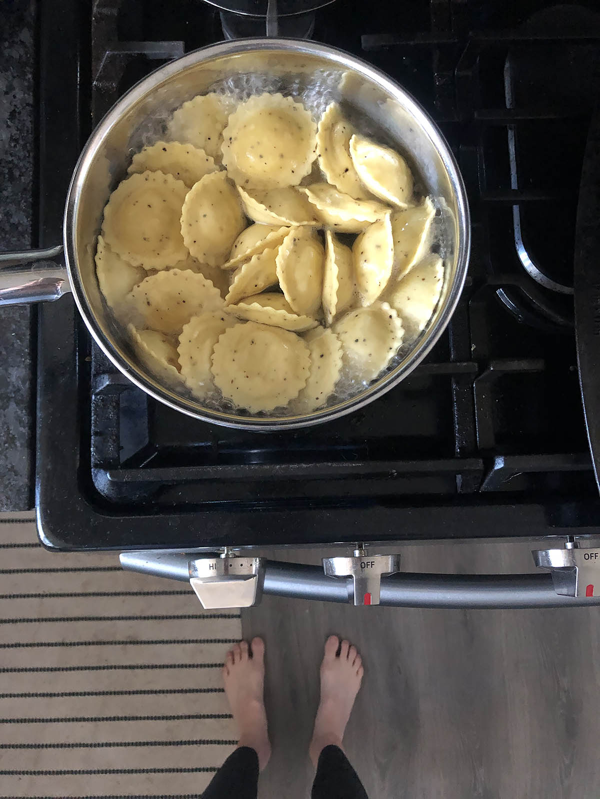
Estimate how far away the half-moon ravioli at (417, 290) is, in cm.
52.7
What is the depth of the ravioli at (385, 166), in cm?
52.3
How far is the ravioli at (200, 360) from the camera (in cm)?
52.2
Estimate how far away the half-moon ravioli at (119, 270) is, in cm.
52.6
